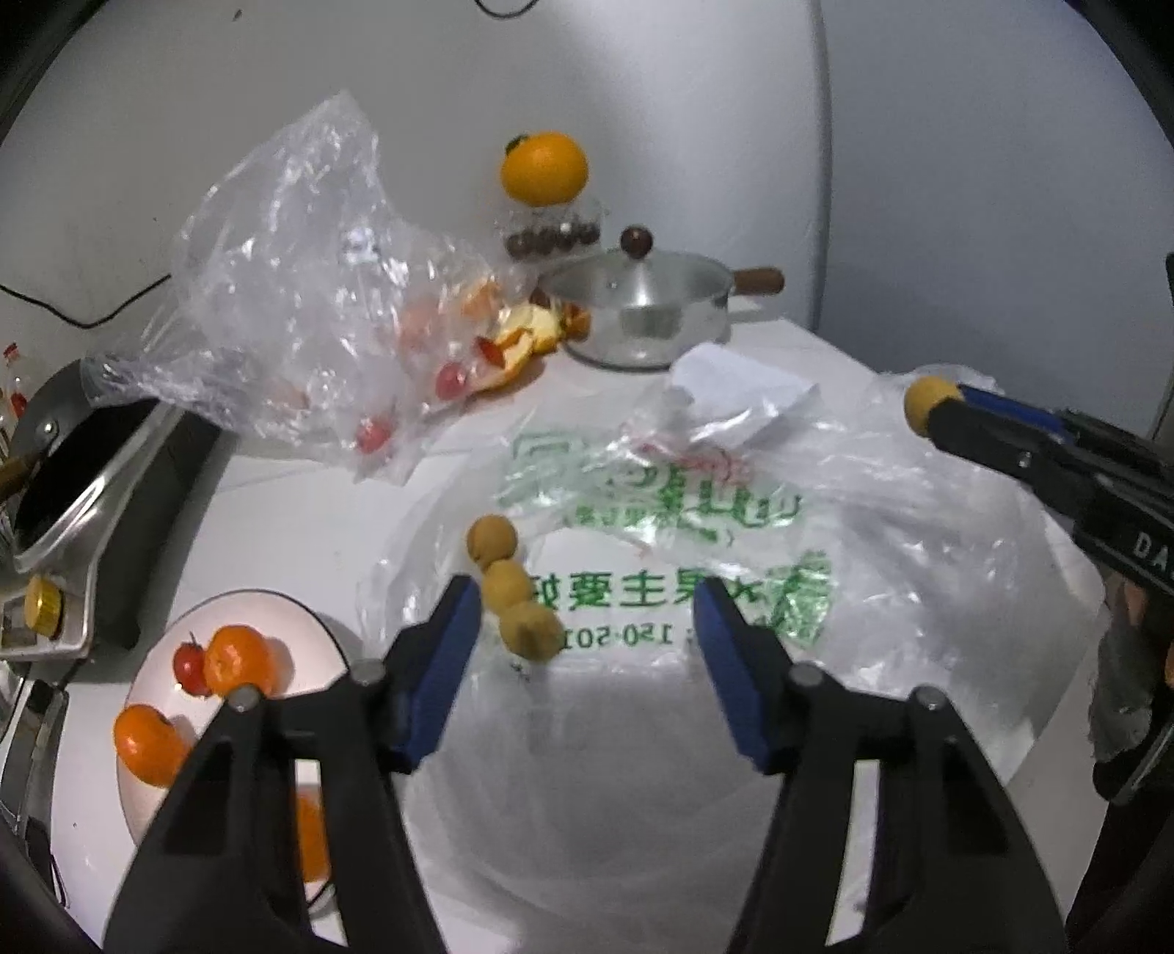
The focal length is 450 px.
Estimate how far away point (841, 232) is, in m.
0.45
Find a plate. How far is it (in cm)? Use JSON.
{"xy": [307, 654], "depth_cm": 17.1}
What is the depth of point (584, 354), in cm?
37.2
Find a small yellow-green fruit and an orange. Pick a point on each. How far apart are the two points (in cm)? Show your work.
Small yellow-green fruit: at (532, 630), depth ≈ 17.7 cm
Orange: at (238, 657), depth ≈ 14.7 cm
Offset in the image plane ≈ 13.7 cm
Depth offset = 17.7 − 14.7 = 3.0 cm
Straight-line distance = √(offset in the image plane² + depth offset²) = √(13.7² + 3.0²) = 14.0 cm
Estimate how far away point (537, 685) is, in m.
0.18
